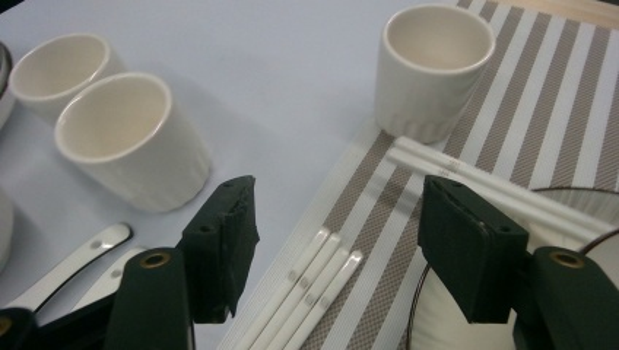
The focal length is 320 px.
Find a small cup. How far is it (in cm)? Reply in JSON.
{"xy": [73, 60], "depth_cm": 22.0}
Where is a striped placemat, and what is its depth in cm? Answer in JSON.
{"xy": [536, 134], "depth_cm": 22.1}
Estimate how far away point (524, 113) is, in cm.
23.2
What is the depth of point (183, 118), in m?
0.184
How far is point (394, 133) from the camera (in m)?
0.225
